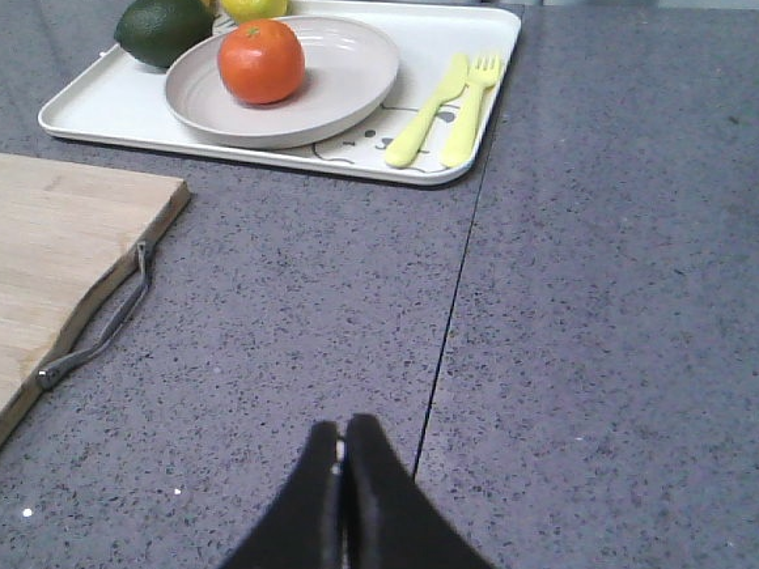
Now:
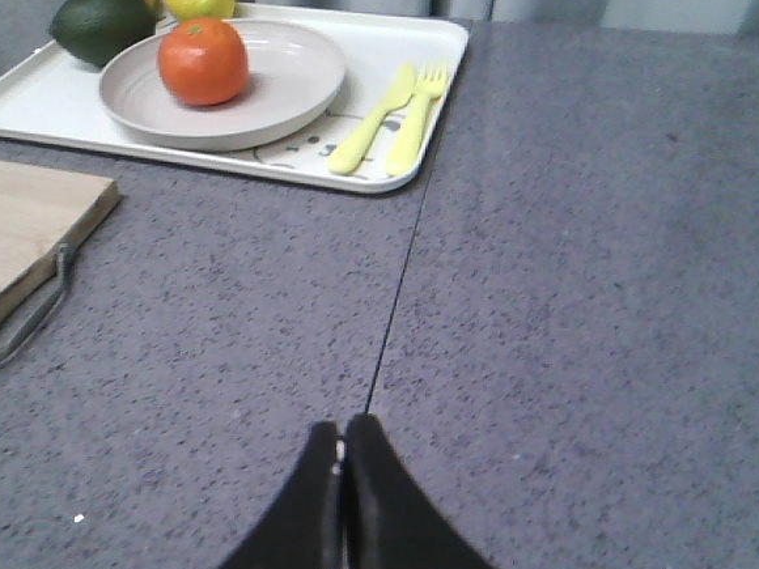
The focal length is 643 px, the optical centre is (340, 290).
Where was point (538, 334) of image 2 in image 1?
[598, 321]
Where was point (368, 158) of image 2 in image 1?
[424, 151]
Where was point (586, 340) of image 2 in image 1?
[647, 326]
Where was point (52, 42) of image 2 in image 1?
[116, 46]
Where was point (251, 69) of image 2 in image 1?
[307, 66]
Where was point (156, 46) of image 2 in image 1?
[216, 47]
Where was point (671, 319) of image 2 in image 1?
[732, 304]
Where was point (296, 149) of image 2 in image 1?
[353, 144]
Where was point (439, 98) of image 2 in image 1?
[492, 87]
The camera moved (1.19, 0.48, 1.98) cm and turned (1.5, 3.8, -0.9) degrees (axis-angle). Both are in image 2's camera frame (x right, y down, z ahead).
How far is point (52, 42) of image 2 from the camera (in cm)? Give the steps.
Same point in image 1: (116, 46)
Lens distortion: small
Without the rotation = (116, 46) rotated by (-1.5, -3.8, 0.9) degrees = (73, 55)
Disparity in x = 73 - 52 = 21 px
Pixels from centre = 73 - 340 = -267 px
Depth = (focal length × move right - pixels from centre × move ahead) / disparity = (643 × 1.19 - (-267) × 1.98) / 21 = (765.17 - (-528.66)) / 21 = 1293.83 / 21 = 61.6 cm
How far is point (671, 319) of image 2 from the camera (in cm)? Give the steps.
Same point in image 1: (732, 304)
Lens distortion: small
Without the rotation = (732, 304) rotated by (-1.5, -3.8, 0.9) degrees = (676, 326)
Disparity in y = 326 - 319 = 7 px, too small to triangulate
Depth by eye ≈ 35.9 cm
